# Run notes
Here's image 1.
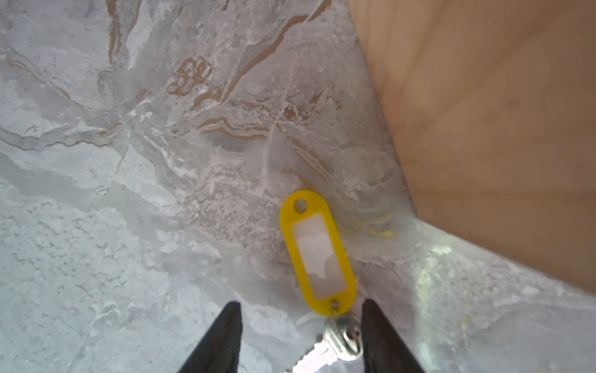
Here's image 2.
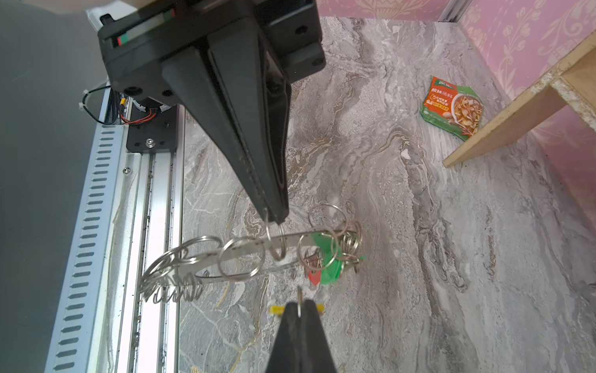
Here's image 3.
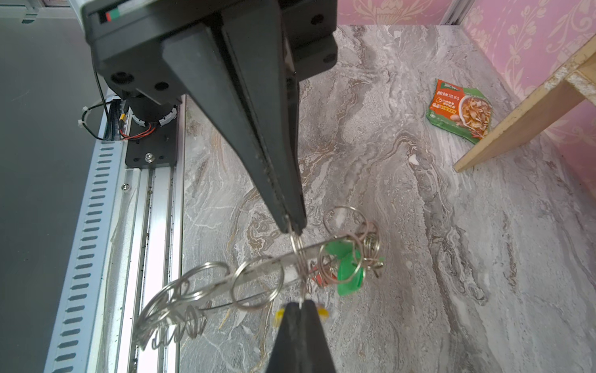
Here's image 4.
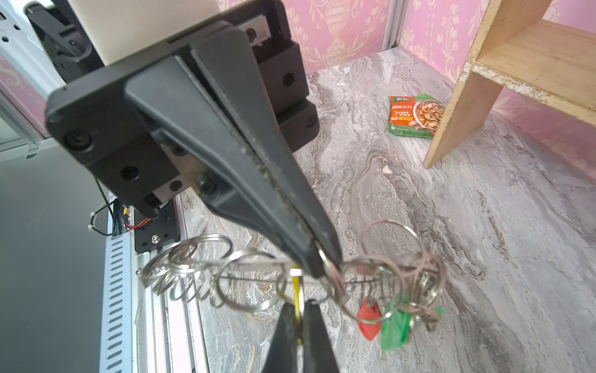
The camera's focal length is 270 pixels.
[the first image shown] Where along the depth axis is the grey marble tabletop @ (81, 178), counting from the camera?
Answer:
14.0 centimetres
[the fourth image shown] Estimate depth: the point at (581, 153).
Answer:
51.6 centimetres
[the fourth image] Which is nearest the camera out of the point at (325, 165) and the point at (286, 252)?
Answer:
the point at (286, 252)
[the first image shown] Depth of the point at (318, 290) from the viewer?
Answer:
11.6 centimetres
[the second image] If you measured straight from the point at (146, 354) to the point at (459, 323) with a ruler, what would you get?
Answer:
40.5 centimetres
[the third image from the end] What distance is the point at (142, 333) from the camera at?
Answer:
32.9 centimetres
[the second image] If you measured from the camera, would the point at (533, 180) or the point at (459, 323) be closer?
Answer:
the point at (459, 323)
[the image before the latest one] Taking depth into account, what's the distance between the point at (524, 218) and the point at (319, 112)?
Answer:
38.8 centimetres
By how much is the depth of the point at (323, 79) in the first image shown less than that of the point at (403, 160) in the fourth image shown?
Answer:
42.8 centimetres
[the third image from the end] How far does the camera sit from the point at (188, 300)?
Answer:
34.2 centimetres
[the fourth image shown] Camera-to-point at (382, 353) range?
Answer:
36.1 centimetres
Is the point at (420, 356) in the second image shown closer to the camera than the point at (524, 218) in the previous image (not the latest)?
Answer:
yes
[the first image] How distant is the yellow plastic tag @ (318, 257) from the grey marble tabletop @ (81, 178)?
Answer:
12.8 centimetres
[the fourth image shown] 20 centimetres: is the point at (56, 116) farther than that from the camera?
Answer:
no
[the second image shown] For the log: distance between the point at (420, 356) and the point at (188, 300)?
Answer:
30.5 centimetres
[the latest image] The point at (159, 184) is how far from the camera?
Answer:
12.2 centimetres
